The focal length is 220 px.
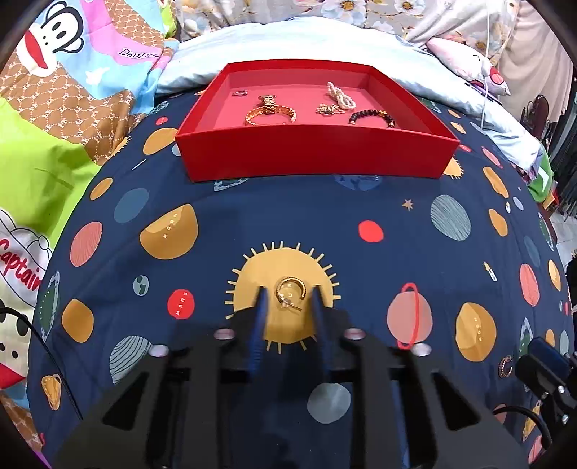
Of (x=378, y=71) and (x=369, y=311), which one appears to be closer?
(x=369, y=311)

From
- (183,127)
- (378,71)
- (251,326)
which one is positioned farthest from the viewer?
(378,71)

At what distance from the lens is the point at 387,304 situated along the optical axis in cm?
12.6

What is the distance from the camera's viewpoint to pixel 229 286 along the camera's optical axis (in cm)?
13.2

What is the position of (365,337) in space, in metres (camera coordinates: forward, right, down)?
(0.075, 0.029, 0.039)

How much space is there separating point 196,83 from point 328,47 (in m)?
0.36

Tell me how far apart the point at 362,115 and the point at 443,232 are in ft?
0.59

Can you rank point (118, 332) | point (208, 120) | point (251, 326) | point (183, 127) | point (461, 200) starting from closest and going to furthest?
point (251, 326)
point (118, 332)
point (183, 127)
point (461, 200)
point (208, 120)

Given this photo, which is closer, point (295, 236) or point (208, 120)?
point (295, 236)

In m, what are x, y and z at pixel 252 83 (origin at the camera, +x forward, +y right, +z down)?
(0.301, -0.060, -0.248)

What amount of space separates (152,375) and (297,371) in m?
0.08

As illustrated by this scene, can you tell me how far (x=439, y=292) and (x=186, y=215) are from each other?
7.49 inches

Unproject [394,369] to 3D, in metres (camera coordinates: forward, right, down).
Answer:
(0.060, 0.037, 0.047)

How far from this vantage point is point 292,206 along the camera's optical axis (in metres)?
0.17

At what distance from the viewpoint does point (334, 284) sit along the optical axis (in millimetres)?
134

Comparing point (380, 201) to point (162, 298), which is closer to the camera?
point (162, 298)

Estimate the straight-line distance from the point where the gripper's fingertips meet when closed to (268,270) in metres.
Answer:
0.02

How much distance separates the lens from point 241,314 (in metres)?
0.10

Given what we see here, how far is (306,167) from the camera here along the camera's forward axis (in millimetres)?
174

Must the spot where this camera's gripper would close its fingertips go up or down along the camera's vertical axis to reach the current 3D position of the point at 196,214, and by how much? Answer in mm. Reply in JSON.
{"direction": "up", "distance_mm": 50}

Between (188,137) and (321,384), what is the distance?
0.18 m

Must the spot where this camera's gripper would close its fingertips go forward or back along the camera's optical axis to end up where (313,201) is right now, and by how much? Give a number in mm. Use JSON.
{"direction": "forward", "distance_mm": 36}

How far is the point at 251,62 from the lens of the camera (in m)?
0.27

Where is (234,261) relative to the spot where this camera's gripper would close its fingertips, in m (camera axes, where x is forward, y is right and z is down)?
(0.011, -0.035, -0.017)

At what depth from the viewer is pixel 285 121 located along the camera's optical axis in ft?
0.77

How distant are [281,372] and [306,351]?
0.72 inches

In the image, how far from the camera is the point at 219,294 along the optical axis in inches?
5.08
